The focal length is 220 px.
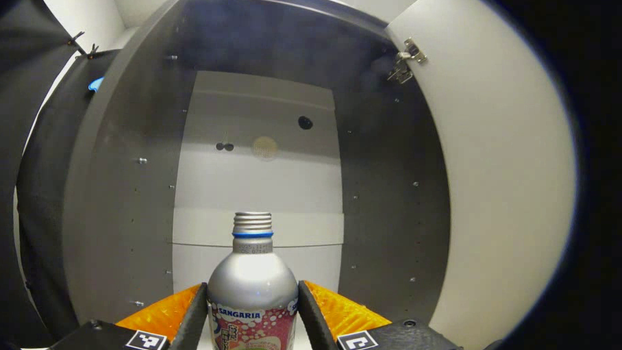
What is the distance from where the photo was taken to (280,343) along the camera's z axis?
0.330ft

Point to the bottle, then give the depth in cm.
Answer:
(253, 322), 9.5 cm

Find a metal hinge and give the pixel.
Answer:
[401,66]

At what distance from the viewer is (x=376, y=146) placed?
37.4cm

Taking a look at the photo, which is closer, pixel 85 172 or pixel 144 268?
pixel 85 172

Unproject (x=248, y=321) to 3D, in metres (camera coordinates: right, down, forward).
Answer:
(-0.030, 0.094, 0.094)

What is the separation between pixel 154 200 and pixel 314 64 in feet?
1.362

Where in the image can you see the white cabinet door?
(496, 199)

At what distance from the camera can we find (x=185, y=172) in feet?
1.076

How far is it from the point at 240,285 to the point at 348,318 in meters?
0.063

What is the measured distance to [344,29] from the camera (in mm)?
294

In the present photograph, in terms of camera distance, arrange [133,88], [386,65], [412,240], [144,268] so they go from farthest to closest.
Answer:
1. [386,65]
2. [412,240]
3. [144,268]
4. [133,88]

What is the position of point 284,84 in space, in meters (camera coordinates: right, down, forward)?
(-0.052, -0.246, 0.482)

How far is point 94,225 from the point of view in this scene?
0.254 ft

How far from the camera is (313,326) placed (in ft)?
0.295

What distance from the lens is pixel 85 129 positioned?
7.2 centimetres

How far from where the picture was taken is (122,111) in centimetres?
10.5

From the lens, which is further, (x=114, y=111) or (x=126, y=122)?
(x=126, y=122)

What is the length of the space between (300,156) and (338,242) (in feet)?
0.677

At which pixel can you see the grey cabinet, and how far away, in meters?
(125, 199), 0.125 meters
